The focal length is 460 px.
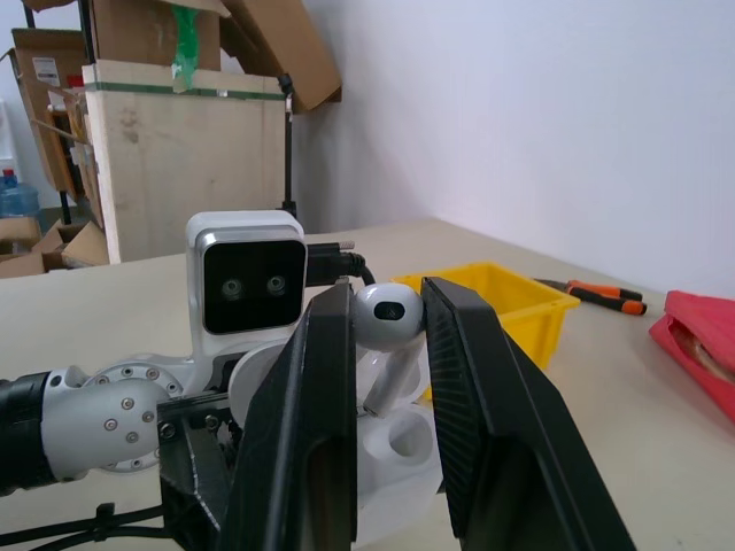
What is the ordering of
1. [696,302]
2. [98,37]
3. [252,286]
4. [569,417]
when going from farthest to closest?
[98,37], [696,302], [252,286], [569,417]

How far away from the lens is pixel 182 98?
3.002ft

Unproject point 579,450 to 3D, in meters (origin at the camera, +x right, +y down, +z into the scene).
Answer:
(0.029, 0.023, 0.059)

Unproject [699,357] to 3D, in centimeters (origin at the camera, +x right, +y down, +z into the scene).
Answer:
(35.8, 8.5, 47.3)

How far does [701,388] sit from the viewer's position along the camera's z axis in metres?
0.452

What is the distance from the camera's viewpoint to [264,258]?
0.182 metres

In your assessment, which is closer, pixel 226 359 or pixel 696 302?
pixel 226 359

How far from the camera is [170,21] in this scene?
0.884m

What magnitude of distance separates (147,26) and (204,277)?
92.2 cm

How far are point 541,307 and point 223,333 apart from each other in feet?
1.098

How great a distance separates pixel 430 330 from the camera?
0.091 metres

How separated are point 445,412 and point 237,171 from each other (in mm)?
1037

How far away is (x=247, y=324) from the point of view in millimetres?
197

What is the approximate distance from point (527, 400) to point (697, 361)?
531 mm

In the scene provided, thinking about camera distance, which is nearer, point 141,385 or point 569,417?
point 569,417

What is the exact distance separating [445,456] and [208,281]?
131 mm

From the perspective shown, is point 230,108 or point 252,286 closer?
point 252,286

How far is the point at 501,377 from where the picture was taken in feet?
0.215

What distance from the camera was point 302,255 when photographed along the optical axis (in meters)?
0.189

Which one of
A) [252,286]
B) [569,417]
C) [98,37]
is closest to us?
[569,417]

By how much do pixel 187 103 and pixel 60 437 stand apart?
2.795 ft

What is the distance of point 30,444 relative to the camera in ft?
0.712

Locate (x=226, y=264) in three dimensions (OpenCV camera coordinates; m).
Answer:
(-0.052, -0.005, 0.177)
